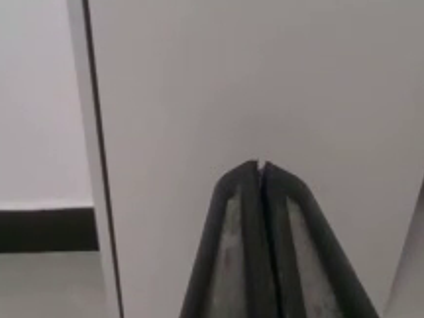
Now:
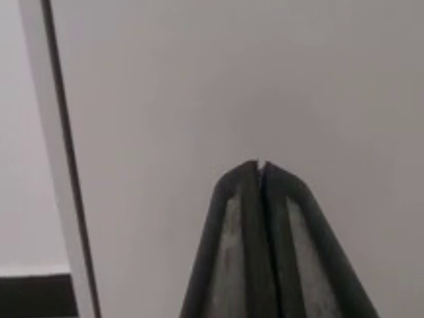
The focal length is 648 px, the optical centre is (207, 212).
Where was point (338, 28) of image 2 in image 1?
out of view
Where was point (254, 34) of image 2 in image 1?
out of view
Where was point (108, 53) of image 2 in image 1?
out of view
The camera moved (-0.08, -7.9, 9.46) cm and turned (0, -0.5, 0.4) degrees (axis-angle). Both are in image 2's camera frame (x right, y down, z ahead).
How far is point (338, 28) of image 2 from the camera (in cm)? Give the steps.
In image 1: out of view, so can't triangulate
Estimated depth ≈ 29.1 cm
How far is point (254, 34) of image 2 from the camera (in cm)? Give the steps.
In image 1: out of view, so can't triangulate
Estimated depth ≈ 28.8 cm
